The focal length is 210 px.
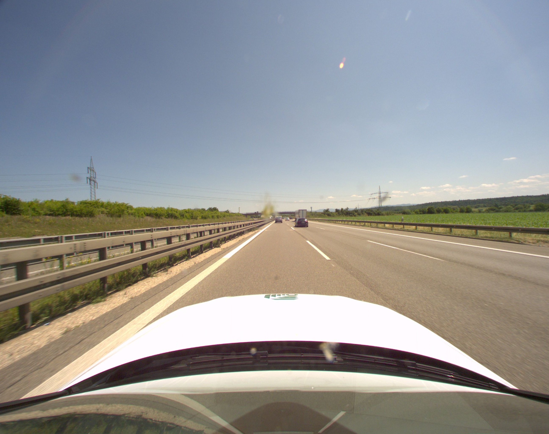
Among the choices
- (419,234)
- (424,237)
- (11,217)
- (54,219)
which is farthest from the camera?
(54,219)

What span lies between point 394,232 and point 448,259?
11.6m

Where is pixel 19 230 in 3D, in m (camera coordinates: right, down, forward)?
(-29.24, 1.59, 23.18)

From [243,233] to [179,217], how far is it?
50.2m

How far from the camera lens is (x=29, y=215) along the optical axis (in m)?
26.6

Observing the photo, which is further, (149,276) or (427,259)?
(427,259)

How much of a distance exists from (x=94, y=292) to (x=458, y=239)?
54.8 feet

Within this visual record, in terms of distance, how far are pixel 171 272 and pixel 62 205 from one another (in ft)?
127

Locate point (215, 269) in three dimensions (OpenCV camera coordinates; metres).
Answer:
(-1.86, 1.56, 6.04)

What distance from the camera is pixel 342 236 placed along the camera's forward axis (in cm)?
1528

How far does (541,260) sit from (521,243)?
5.14 metres

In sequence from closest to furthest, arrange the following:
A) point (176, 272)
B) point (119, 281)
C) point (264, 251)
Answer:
point (119, 281), point (176, 272), point (264, 251)

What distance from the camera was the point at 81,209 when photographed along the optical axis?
32802 millimetres

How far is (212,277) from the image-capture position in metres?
5.25

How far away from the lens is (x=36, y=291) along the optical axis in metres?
2.85

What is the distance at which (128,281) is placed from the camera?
4.90 metres

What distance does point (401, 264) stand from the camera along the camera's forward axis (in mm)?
6242

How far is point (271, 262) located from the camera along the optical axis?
6787 millimetres

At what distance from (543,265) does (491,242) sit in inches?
239

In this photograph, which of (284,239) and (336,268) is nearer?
(336,268)

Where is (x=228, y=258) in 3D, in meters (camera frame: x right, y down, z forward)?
(-1.88, 1.58, 7.80)

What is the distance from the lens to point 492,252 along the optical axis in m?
8.01

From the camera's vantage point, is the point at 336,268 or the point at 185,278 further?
the point at 336,268
